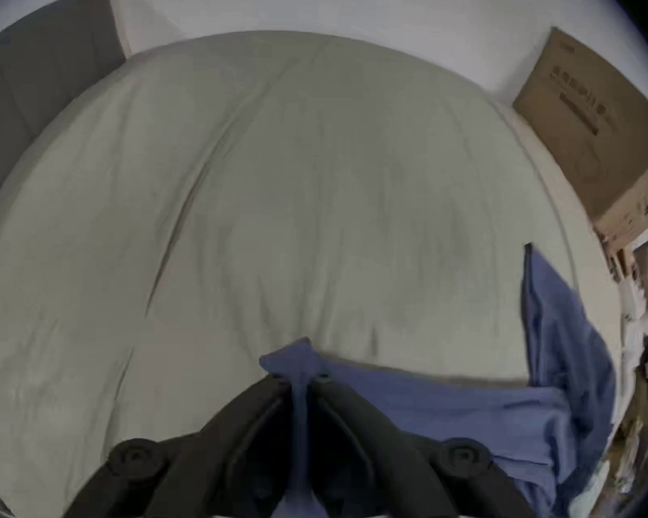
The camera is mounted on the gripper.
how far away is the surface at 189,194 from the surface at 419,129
~0.277 m
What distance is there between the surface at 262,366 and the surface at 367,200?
~0.139 m
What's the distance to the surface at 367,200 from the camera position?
~0.178 m
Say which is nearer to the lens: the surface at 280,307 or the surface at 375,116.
the surface at 280,307
